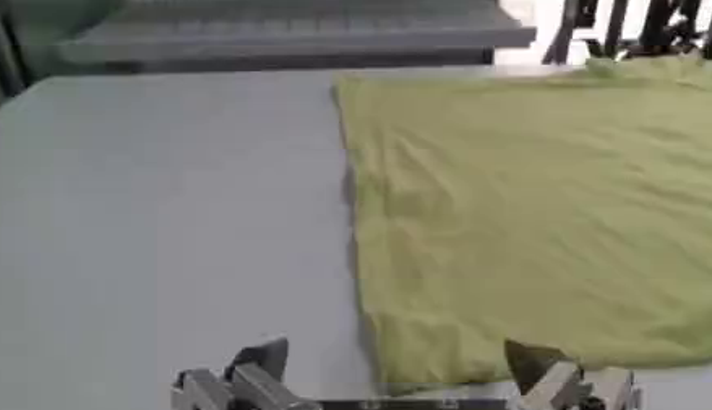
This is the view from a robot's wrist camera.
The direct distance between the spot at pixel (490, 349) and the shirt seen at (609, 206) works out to 164 mm.
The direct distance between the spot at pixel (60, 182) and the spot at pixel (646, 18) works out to 1095 mm.
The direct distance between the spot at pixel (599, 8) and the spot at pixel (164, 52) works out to 997 mm.
